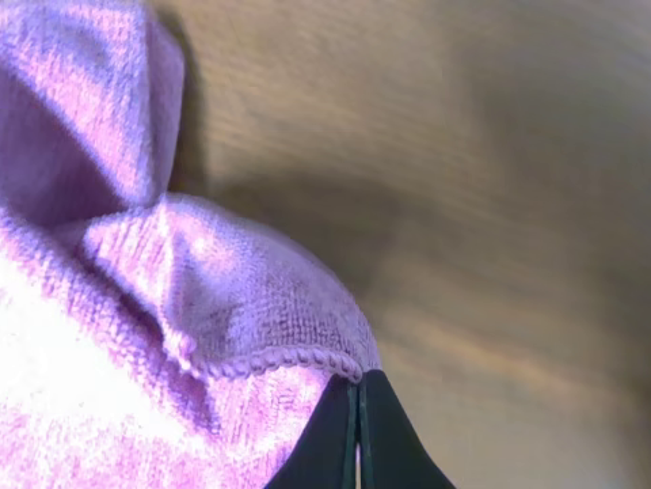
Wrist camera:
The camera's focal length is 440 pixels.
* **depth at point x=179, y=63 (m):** 0.205
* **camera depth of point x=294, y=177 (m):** 0.213
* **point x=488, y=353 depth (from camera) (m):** 0.215
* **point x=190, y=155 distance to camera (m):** 0.209
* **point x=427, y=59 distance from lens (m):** 0.223
